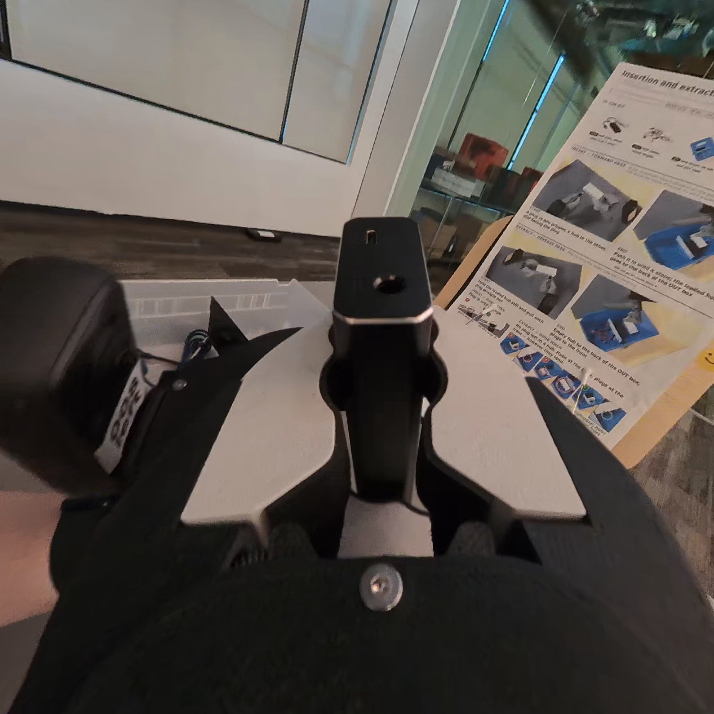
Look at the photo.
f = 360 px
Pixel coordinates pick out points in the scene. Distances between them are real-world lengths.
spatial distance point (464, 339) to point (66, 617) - 9.8 cm
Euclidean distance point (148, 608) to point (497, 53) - 507.1 cm
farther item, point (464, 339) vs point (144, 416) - point (144, 416)
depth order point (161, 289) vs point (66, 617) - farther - point (161, 289)
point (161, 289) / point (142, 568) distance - 52.3 cm
